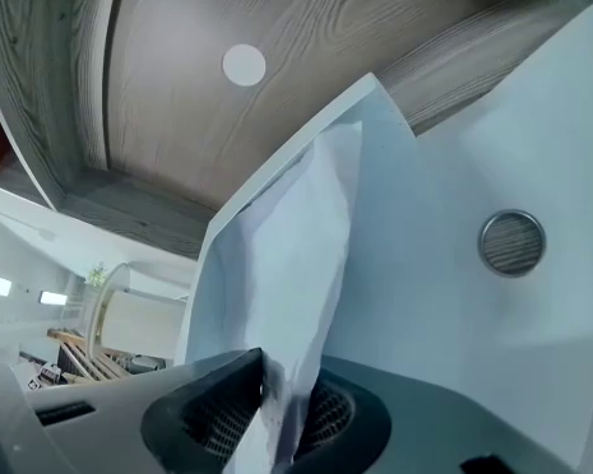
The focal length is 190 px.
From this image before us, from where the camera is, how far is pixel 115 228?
0.274 metres

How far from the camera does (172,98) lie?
0.663 ft

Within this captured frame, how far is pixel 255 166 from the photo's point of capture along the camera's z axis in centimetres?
31.9

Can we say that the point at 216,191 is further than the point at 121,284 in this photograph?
No

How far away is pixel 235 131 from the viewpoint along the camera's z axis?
0.848 ft

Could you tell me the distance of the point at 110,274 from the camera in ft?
2.164

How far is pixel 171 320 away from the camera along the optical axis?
0.756 m

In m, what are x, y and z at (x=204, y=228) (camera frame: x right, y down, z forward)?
(-0.202, -0.021, 0.398)

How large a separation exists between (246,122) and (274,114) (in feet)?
0.137

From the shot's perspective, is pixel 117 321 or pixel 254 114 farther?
pixel 117 321

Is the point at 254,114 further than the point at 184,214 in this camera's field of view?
No

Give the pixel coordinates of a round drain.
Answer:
[512,242]

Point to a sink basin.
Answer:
[504, 126]

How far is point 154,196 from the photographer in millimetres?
343

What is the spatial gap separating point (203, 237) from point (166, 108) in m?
0.258

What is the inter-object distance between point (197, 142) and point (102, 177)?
0.770ft

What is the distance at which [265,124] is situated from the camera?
0.248m

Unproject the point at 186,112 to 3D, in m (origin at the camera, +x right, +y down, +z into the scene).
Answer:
(-0.148, -0.180, 0.224)

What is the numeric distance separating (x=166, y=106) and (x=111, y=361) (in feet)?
12.877
